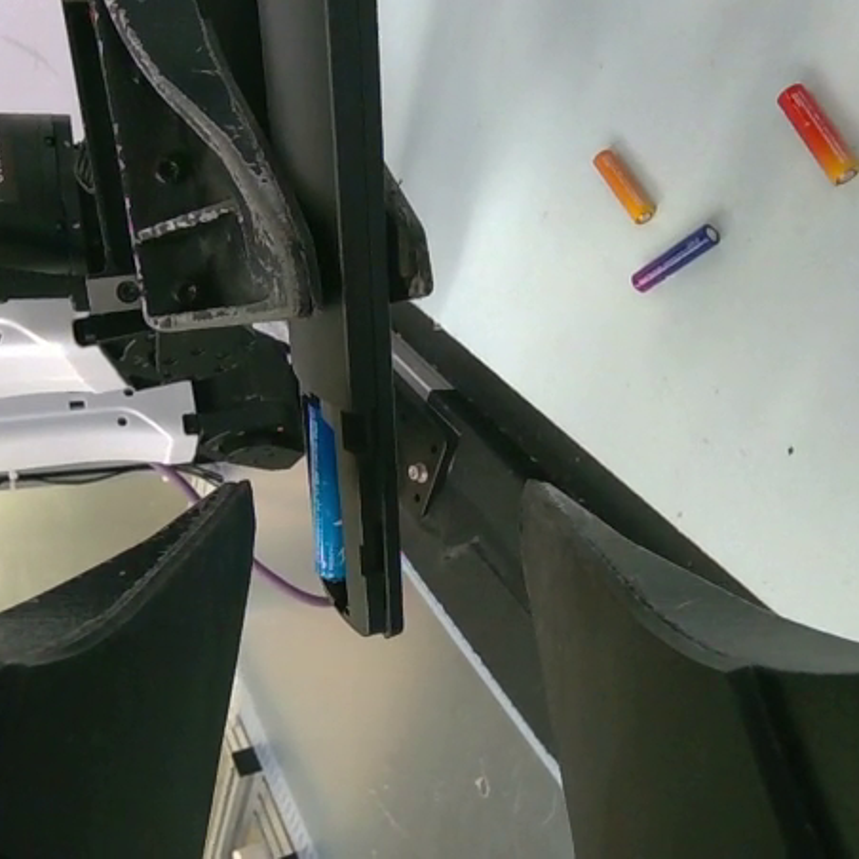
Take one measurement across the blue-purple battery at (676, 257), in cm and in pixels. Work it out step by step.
Real size: about 4.4 cm
Edge pixels: (633, 286), (717, 230)
Size in pixels = sqrt((717 - 633)^2 + (286 - 230)^2) = 101 px
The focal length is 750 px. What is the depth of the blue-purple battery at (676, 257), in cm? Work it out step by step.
Distance from the camera = focal length * real size / size in pixels = 750 * 4.4 / 101 = 32.7 cm
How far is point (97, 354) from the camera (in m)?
0.32
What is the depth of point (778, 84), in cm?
29.3
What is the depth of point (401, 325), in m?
0.55
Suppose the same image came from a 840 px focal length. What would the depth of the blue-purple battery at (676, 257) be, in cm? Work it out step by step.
Distance from the camera = focal length * real size / size in pixels = 840 * 4.4 / 101 = 36.6 cm
